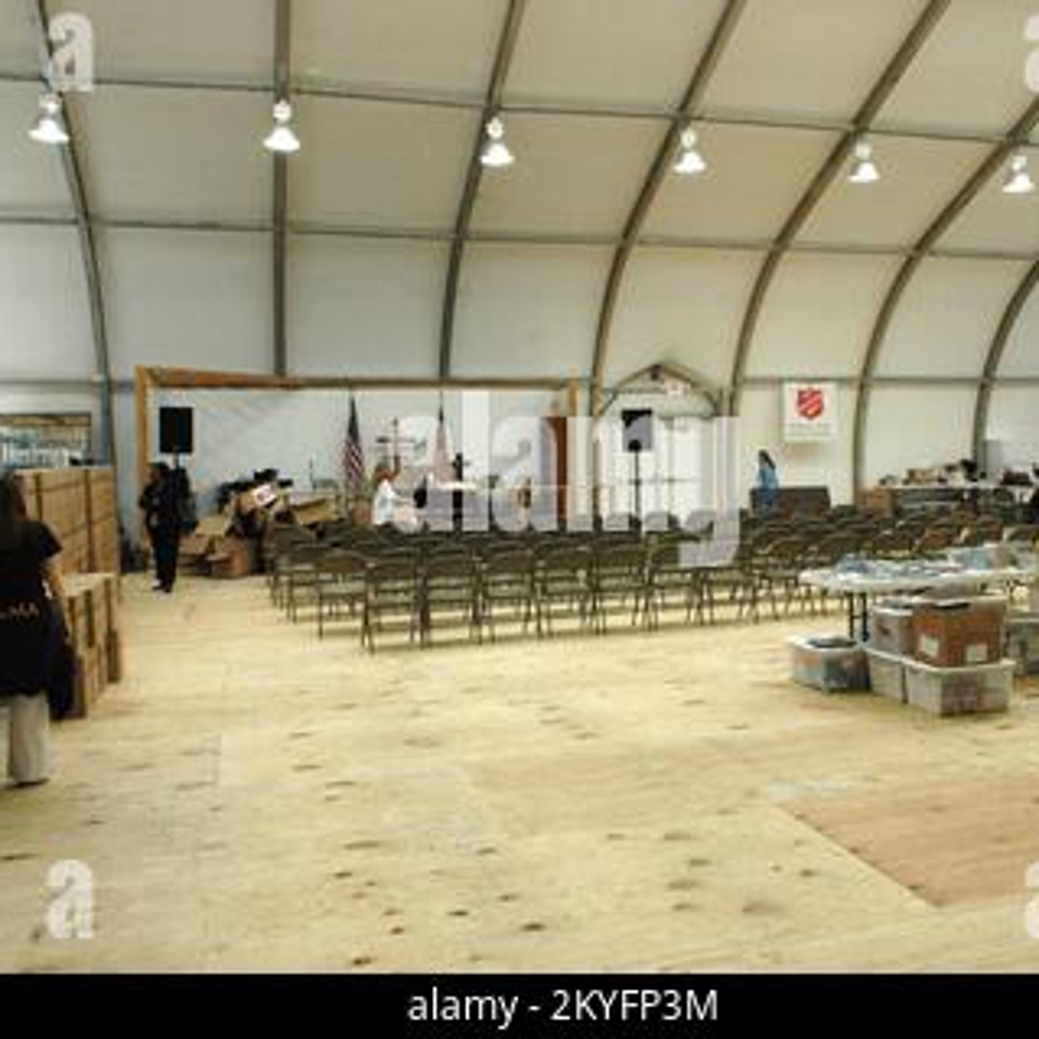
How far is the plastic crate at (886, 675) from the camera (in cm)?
645.3
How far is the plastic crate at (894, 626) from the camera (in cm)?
646.1
